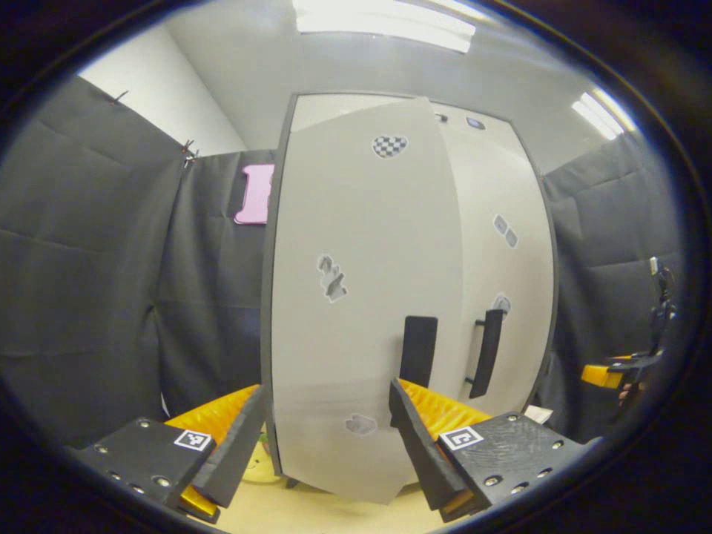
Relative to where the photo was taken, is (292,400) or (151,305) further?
(151,305)

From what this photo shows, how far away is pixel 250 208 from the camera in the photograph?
0.922 meters

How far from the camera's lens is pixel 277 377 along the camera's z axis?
30.5 cm

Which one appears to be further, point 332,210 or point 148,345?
point 148,345

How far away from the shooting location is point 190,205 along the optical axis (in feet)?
2.850

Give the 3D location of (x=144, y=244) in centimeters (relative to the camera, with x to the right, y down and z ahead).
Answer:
(-86.6, -11.1, 68.2)

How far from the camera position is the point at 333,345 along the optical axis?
0.953ft

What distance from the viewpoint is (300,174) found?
341 mm

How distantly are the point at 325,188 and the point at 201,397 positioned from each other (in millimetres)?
1067

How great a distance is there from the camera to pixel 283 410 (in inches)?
11.45

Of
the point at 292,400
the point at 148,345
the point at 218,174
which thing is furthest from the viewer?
the point at 218,174

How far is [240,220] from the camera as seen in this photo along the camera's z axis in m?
0.913

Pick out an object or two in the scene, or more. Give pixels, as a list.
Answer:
- pale shoe cabinet (506,193)

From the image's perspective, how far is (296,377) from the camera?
0.298 meters

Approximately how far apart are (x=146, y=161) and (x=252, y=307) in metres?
0.903

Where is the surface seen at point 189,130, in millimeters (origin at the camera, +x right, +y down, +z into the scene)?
(-1194, -1185, 1143)

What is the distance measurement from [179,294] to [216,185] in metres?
0.597

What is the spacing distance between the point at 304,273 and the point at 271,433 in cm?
32.1
